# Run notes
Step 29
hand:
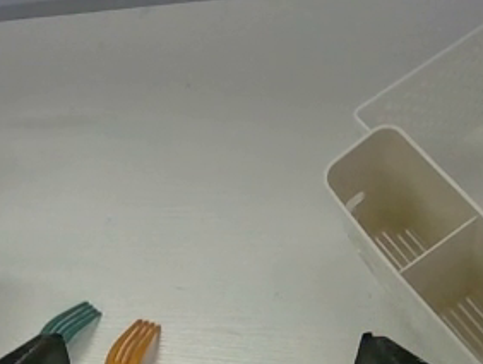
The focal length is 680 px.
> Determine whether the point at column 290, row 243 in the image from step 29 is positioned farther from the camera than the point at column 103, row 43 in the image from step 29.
No
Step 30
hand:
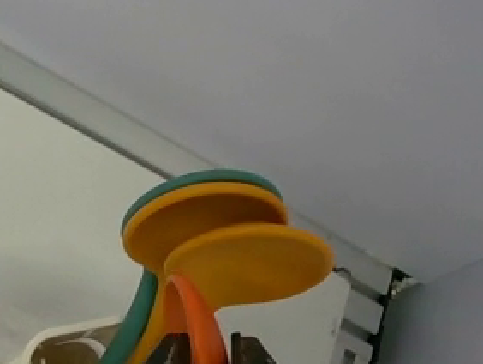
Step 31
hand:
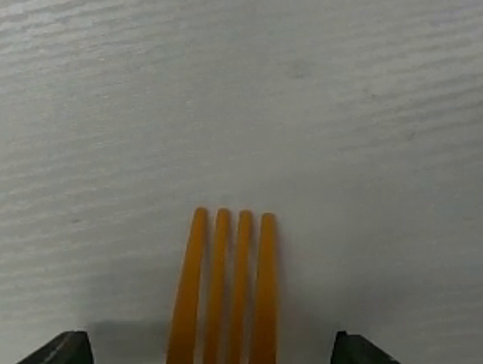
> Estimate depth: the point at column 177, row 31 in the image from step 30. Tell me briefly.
Depth: 349 mm.
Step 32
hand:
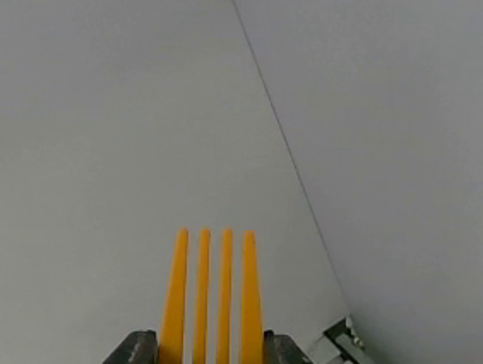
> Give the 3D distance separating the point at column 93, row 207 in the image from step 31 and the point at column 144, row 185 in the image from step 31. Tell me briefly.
Looks like 12 mm.
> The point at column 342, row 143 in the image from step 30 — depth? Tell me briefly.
Close to 380 mm.
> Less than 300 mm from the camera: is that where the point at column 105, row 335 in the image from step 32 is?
No
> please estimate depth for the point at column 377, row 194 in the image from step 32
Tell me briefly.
Looks like 329 mm.
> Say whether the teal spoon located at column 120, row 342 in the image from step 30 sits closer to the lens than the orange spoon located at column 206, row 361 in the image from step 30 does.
No
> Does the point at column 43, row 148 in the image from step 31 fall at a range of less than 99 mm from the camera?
No
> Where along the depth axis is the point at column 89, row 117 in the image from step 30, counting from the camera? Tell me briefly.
400 mm.
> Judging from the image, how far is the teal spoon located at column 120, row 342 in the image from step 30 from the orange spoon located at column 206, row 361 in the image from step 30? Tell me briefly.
Somewhere around 65 mm.
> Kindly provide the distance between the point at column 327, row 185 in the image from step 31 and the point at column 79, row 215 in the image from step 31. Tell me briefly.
Close to 54 mm.
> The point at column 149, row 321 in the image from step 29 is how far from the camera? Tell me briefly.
Its depth is about 451 mm.
